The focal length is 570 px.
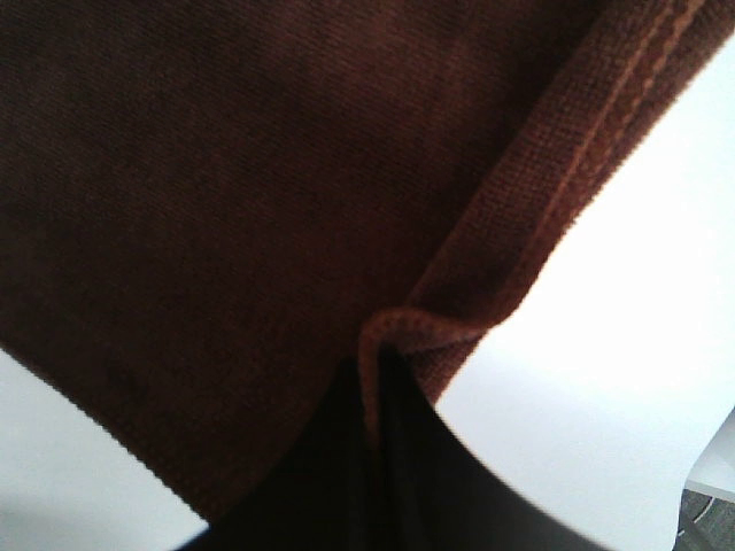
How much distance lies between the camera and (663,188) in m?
0.202

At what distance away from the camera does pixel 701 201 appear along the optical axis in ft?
0.678

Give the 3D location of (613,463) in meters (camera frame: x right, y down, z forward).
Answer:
(0.107, 0.091, 0.246)

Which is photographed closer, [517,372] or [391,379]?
[391,379]

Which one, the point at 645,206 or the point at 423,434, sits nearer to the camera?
the point at 423,434

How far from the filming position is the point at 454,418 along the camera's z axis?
222mm

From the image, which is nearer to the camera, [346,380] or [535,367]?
[346,380]

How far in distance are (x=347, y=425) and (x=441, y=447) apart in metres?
0.015

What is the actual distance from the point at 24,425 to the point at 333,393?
14.5 cm

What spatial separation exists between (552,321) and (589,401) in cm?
4.3

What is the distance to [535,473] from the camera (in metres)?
0.240

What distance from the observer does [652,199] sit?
20.3cm

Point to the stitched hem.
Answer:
[575,149]

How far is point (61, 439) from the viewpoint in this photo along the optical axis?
195 mm

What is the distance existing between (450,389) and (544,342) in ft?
0.132

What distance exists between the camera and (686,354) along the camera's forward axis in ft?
0.758

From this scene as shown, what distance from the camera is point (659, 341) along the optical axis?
8.91 inches

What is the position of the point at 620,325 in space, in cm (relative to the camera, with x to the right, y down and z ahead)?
(9.8, 2.9, 22.0)
